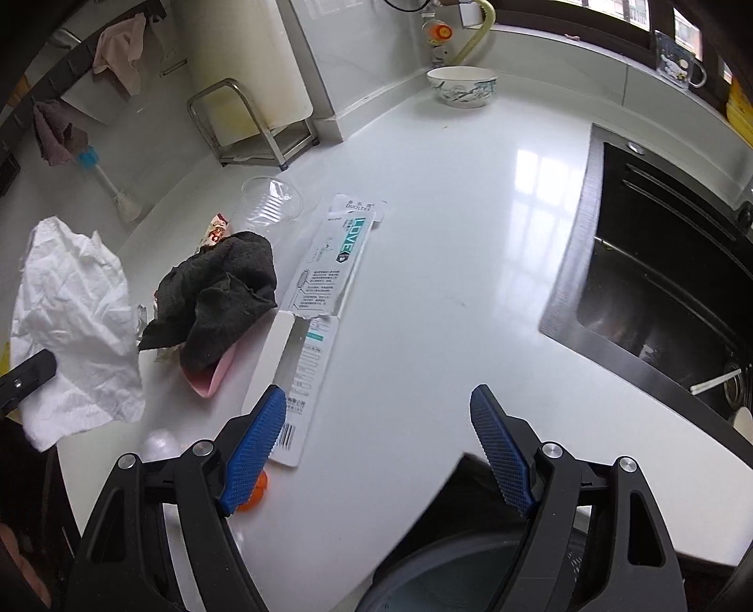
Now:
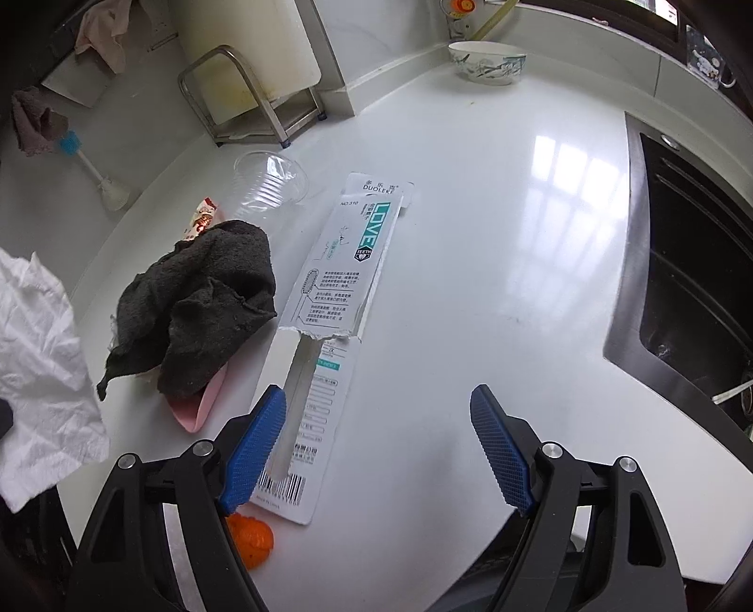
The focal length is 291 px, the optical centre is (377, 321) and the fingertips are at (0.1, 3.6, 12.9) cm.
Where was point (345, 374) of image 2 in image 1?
[327, 343]
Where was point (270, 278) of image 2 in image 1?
[272, 276]
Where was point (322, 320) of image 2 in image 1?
[311, 305]
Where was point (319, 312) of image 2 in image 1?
[309, 300]
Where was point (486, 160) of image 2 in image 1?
[451, 178]
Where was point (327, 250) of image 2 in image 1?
[316, 255]
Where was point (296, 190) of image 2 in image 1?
[292, 208]
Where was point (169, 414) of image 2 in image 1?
[186, 386]
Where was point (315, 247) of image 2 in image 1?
[307, 253]
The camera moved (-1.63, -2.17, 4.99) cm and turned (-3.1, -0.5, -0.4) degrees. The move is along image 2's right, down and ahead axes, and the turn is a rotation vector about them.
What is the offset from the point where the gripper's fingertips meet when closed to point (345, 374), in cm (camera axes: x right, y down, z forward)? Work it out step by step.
In image 1: (327, 343)
Lens distortion: small
Without the rotation = (327, 343) rotated by (3.1, 0.5, 0.4) degrees = (330, 327)
Disparity in y = 327 - 374 = -47 px
Pixels from centre = 327 - 321 = 6 px
Depth = (focal length * move down - pixels from centre * move ahead) / disparity = (291 * (-2.17) - 6 * 4.99) / (-47) = (-631.47 - 29.94) / (-47) = -661.41 / (-47) = 14.1 cm
Right of the camera = (x - centre x) * depth / focal length = (345 - 377) * 14.1 / 291 = -1.6 cm
Down from the camera = (y - centre y) * depth / focal length = (374 - 321) * 14.1 / 291 = 2.6 cm
Offset = (right, down, depth) - fingertips = (-1.6, 2.6, 14.1) - (0.1, 3.6, 12.9) = (-1.7, -1.0, 1.2) cm
Is that point where the fingertips would close? maybe
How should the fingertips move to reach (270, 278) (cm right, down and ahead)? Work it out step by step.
In image 1: (272, 276)
Lens distortion: small
Without the rotation = (272, 276) rotated by (3.1, 0.5, 0.4) degrees = (274, 259)
Disparity in y = 259 - 278 = -19 px
Pixels from centre = 259 - 321 = -62 px
Depth = (focal length * move down - pixels from centre * move ahead) / disparity = (291 * (-2.17) - (-62) * 4.99) / (-19) = (-631.47 - (-309.38)) / (-19) = -322.09 / (-19) = 17.0 cm
Right of the camera ~ -6.6 cm
Down from the camera ~ -2.6 cm
Offset = (right, down, depth) - fingertips = (-6.6, -2.6, 17.0) - (0.1, 3.6, 12.9) = (-6.7, -6.2, 4.1) cm
Is that point where the fingertips would close? no
